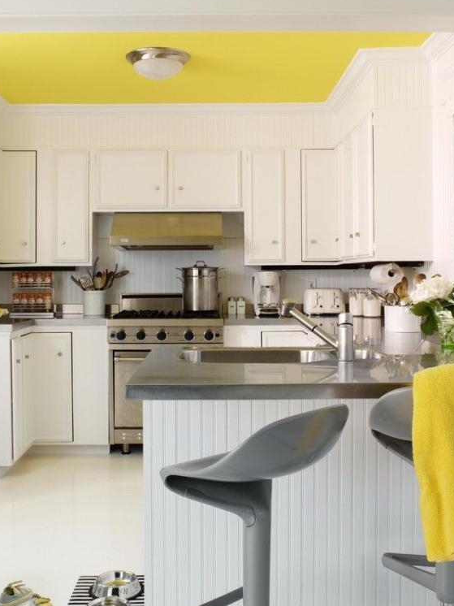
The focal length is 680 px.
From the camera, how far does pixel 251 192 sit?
5.10 m

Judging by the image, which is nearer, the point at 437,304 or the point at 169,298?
the point at 437,304

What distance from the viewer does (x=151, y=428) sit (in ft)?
6.98

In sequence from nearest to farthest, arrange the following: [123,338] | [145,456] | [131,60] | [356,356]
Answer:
[145,456]
[356,356]
[131,60]
[123,338]

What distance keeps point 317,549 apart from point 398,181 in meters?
2.50

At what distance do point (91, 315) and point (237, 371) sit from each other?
3.24 metres

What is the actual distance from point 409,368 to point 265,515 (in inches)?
31.2

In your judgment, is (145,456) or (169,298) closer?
(145,456)

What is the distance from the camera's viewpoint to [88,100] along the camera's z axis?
16.0 ft

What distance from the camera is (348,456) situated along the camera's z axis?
7.15ft

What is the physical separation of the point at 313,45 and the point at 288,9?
167cm

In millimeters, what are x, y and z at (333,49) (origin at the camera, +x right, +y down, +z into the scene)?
(600, -1427, 3853)

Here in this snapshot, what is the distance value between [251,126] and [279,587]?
3.67m

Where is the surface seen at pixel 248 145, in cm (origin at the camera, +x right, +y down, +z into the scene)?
(16, -118, 511)

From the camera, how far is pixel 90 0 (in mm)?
2172

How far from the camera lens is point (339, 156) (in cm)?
493

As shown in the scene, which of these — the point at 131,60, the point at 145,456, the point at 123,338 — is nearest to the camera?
the point at 145,456

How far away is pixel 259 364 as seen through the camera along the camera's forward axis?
2.32 meters

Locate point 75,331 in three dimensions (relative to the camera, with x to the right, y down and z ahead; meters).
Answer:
(-1.07, 0.20, 4.83)

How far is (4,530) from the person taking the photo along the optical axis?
336cm

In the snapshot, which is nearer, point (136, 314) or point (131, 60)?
point (131, 60)

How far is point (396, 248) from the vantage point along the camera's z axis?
403 cm

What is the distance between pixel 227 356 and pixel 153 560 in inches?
36.6
